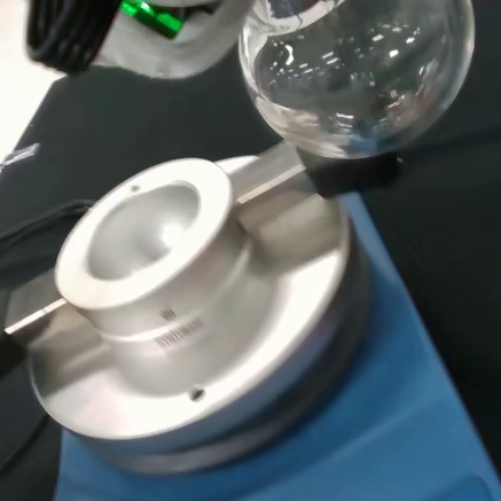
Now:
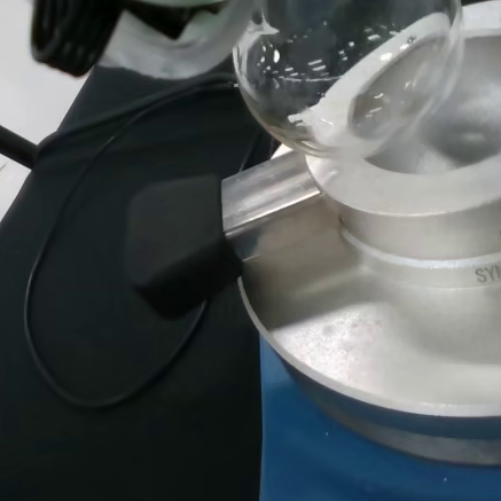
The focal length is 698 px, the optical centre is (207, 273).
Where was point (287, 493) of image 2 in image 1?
out of view
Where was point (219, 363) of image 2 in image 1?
hidden
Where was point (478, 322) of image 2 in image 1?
[162, 373]
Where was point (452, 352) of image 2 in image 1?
[145, 395]
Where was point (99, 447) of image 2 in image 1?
out of view
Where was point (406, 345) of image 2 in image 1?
[121, 395]
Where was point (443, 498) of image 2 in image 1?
[160, 500]
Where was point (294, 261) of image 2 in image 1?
[66, 346]
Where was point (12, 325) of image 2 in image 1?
out of view
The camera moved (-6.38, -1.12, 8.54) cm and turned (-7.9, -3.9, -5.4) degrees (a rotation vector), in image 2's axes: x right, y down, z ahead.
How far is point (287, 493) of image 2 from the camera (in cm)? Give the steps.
Same point in image 1: out of view, so can't triangulate
Estimated depth ~ 19.6 cm
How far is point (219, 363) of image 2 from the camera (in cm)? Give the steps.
Same point in image 1: hidden, so can't triangulate
Estimated depth ~ 32.2 cm
